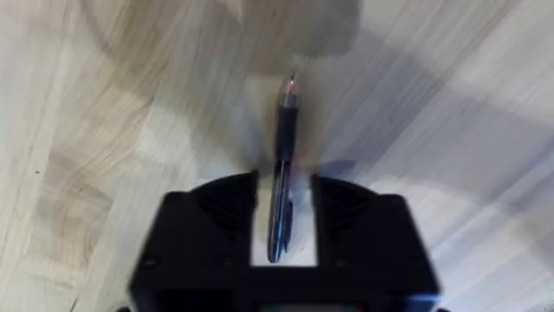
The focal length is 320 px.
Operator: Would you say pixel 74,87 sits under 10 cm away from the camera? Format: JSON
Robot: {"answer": false}
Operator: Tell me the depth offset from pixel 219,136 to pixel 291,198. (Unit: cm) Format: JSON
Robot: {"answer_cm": 3.0}
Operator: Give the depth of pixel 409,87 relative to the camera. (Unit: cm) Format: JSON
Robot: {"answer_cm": 17.5}
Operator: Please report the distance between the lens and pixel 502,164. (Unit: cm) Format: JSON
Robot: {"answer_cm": 20.1}
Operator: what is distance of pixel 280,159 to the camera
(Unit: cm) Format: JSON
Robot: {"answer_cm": 19.3}
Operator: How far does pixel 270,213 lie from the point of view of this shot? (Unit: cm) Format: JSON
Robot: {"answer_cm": 22.5}
